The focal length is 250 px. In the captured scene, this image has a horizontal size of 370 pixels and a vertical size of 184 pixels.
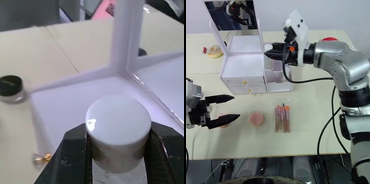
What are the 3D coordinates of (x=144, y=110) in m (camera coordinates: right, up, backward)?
(0.019, -0.007, -0.091)

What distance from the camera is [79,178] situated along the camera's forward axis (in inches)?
2.48

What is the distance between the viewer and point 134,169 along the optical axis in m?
0.09

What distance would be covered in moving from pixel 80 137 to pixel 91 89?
8.37 inches

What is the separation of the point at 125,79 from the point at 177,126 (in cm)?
9.5

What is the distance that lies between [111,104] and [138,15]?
0.682 feet

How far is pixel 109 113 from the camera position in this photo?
0.296ft

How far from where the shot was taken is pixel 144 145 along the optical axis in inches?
3.39

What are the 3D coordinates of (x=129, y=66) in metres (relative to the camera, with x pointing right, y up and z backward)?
(0.049, 0.032, -0.317)

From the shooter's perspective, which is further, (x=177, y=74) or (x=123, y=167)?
(x=177, y=74)

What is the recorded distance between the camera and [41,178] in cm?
6.6

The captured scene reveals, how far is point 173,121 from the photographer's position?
247 mm

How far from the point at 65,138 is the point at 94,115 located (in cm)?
1.6

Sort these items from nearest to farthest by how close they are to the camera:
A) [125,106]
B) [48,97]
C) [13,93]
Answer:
[125,106], [48,97], [13,93]

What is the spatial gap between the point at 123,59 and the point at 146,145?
22.8 cm

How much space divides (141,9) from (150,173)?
22.6cm

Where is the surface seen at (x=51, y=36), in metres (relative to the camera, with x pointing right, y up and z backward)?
(-0.108, 0.147, -0.672)

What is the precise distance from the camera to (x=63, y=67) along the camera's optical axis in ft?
1.81

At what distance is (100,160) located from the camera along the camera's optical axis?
89 millimetres

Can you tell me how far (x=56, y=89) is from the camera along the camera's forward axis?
0.29 metres

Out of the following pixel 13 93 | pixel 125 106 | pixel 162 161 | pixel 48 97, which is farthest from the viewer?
pixel 13 93

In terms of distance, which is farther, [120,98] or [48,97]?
[48,97]

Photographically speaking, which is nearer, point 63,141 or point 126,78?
point 63,141
